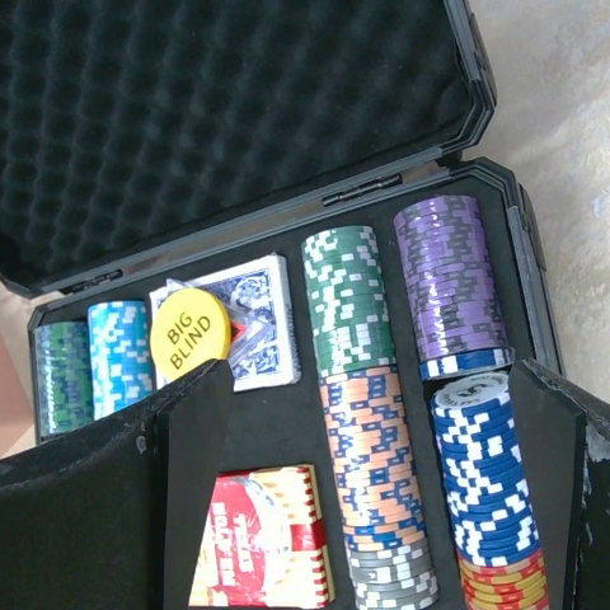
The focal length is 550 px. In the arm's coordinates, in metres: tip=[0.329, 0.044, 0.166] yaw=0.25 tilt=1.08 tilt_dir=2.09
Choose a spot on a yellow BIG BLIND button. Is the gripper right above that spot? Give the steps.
Yellow BIG BLIND button: pixel (192, 324)
Going straight down, the gripper lands at: (466, 374)
Gap right in the image ≈ -0.140 m
Gap up in the image ≈ 0.025 m
Image right, in the arm's axes = (cos(yaw), sin(yaw)) = (cos(0.25), sin(0.25)) = (0.969, 0.247)
Image up, in the arm's axes = (-sin(yaw), cos(yaw)) = (-0.247, 0.969)
Move = gap right × image right + gap up × image up = -0.140 × (0.969, 0.247) + 0.025 × (-0.247, 0.969) = (-0.142, -0.010) m
Goal = tip + move = (0.329, 0.044) + (-0.142, -0.010) = (0.187, 0.034) m
Distance to move = √((-0.142)² + (-0.010)²) = 0.142 m
Lined up (within 0.02 m)? 0.142 ≥ 0.02, so no
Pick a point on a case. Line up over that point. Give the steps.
Case: pixel (177, 132)
Going straight down, the gripper lands at: (466, 374)
Gap right in the image ≈ -0.154 m
Gap up in the image ≈ 0.129 m
Image right, in the arm's axes = (cos(yaw), sin(yaw)) = (cos(0.25), sin(0.25)) = (0.969, 0.247)
Image up, in the arm's axes = (-sin(yaw), cos(yaw)) = (-0.247, 0.969)
Move = gap right × image right + gap up × image up = -0.154 × (0.969, 0.247) + 0.129 × (-0.247, 0.969) = (-0.181, 0.087) m
Goal = tip + move = (0.329, 0.044) + (-0.181, 0.087) = (0.148, 0.131) m
Distance to move = √((-0.181)² + 0.087²) = 0.201 m
Lined up before moving (within 0.02 m)? 0.201 ≥ 0.02, so no
